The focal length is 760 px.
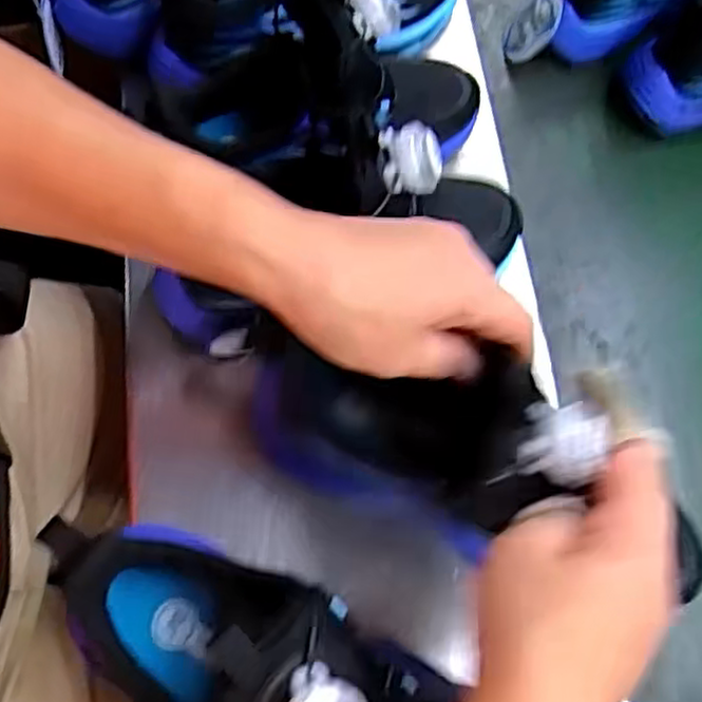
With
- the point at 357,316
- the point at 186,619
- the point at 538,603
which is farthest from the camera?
the point at 186,619

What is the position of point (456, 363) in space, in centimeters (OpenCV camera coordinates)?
(4.3, 0.5, 32.0)

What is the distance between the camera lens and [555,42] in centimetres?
52.4

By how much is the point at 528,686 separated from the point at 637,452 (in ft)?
0.338

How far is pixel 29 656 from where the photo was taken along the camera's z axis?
1.319 ft

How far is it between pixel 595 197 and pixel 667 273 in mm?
71

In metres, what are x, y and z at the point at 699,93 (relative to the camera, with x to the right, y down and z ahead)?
(0.228, -0.170, 0.507)

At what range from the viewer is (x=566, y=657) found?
9.48 inches

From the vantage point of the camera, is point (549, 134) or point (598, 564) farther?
point (549, 134)

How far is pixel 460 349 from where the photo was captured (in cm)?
31.9

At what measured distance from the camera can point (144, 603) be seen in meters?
0.344

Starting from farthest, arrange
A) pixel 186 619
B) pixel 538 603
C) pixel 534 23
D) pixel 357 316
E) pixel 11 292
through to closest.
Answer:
pixel 534 23
pixel 11 292
pixel 186 619
pixel 357 316
pixel 538 603

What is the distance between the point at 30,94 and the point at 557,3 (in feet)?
1.241

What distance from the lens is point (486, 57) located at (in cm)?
56.8

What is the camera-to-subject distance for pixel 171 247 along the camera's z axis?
280 millimetres

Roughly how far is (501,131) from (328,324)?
32.7cm

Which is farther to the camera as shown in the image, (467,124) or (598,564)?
(467,124)

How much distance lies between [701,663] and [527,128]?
0.352 meters

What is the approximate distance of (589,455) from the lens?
0.297 meters

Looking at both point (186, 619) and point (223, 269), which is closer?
point (223, 269)

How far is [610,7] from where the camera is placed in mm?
513

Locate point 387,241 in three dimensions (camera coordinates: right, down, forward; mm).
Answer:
(14, -42, 292)

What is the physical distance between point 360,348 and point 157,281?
15.9cm
